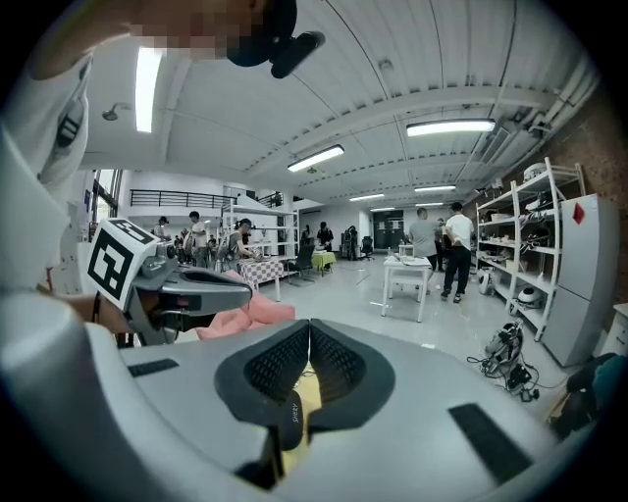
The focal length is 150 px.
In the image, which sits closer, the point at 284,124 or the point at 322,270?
the point at 284,124

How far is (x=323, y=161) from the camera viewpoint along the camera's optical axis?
3.10 metres

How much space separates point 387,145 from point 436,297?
307.1 cm

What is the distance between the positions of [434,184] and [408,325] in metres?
4.81

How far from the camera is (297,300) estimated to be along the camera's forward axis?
267.9cm

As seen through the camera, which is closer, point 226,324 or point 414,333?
point 226,324

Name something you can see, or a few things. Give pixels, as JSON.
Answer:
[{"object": "case", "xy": [290, 422]}]

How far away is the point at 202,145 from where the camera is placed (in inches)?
76.49

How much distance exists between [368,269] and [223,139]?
200.29 inches

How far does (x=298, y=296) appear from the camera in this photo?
2.86 metres

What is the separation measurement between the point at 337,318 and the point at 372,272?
9.173ft

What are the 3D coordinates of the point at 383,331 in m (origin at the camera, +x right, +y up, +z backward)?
(0.875, -1.043, -1.587)

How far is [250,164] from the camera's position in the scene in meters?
2.97

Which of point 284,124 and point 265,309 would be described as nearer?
point 265,309

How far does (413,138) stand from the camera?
2009mm

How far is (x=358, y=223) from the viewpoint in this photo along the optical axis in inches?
206.43

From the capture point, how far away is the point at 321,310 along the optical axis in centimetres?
229.2

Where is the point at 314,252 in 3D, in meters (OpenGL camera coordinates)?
(0.047, -0.122, -4.261)
